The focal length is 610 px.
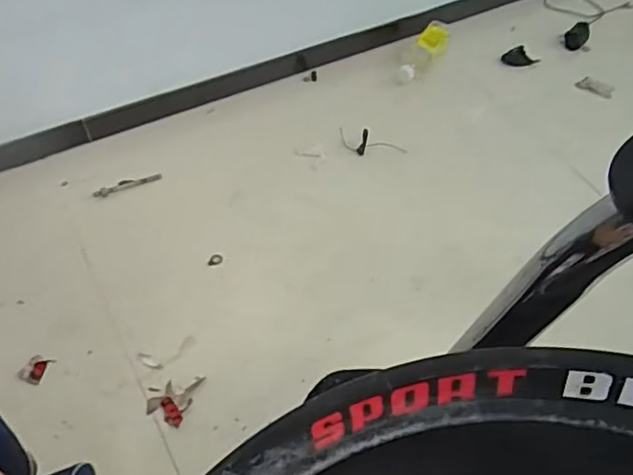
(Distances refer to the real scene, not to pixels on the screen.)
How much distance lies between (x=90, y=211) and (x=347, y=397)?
79.7 cm

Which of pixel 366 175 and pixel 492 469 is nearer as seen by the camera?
pixel 492 469

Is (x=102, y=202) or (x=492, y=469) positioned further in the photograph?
(x=102, y=202)

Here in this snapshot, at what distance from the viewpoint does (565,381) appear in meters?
0.263

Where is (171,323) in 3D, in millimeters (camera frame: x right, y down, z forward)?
(-206, 122, 862)

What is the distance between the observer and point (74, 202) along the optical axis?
3.271 ft

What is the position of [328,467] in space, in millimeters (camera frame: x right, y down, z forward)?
(6, 111, 295)

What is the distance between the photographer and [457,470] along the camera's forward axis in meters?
0.280

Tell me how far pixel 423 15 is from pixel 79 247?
32.52 inches

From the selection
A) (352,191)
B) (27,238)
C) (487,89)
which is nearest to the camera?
(27,238)

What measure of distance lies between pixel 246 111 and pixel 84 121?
11.13 inches

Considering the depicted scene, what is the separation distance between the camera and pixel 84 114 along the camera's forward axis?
102.0cm

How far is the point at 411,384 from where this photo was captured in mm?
292

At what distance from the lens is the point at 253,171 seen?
1.027 meters

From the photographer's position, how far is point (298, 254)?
945 mm

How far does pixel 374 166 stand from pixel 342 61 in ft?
0.916

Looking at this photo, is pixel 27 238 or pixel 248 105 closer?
pixel 27 238

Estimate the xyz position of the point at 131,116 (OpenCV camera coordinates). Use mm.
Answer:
(-324, -213, 1070)

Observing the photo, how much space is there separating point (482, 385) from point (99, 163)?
0.900 meters

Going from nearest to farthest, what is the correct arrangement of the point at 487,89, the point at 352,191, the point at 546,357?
the point at 546,357, the point at 352,191, the point at 487,89

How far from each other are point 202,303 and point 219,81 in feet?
1.457

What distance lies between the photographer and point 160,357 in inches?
32.71

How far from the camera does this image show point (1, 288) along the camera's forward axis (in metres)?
0.900
